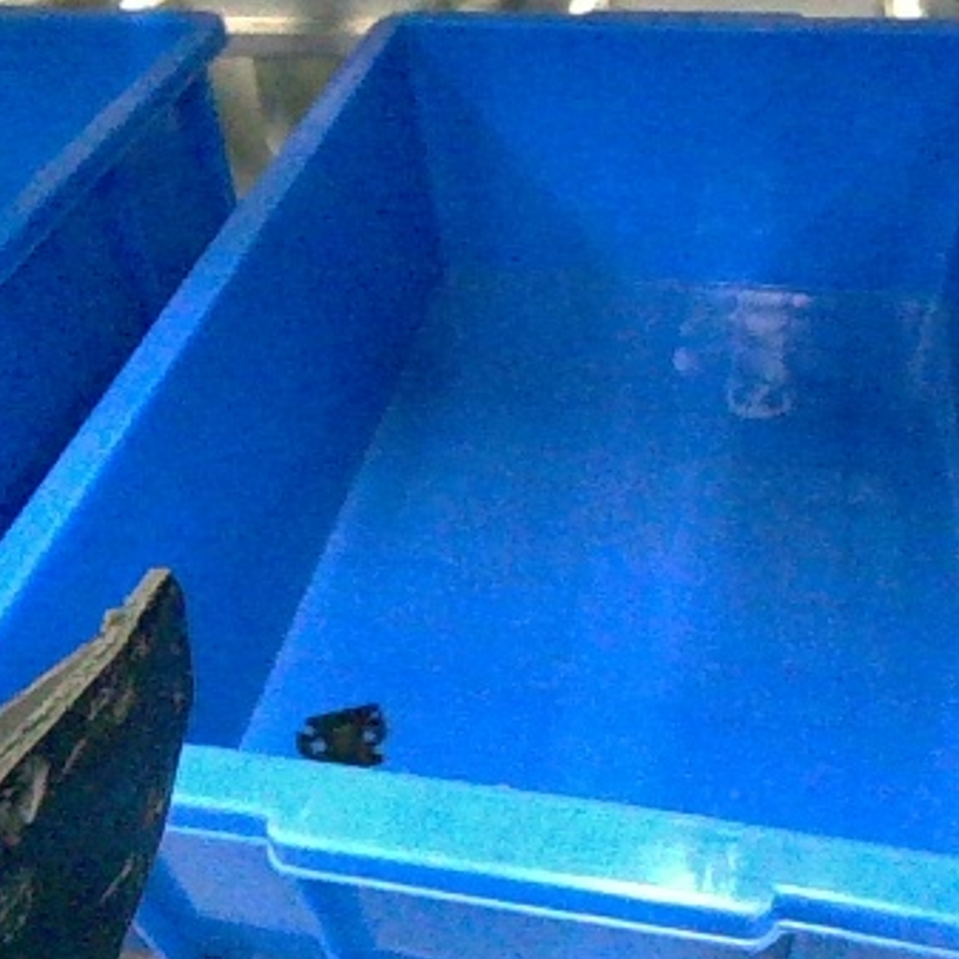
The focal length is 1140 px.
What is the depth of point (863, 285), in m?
0.722
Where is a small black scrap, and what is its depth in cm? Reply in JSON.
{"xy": [345, 738], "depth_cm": 48.3}
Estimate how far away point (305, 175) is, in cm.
54.8
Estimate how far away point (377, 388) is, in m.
0.640
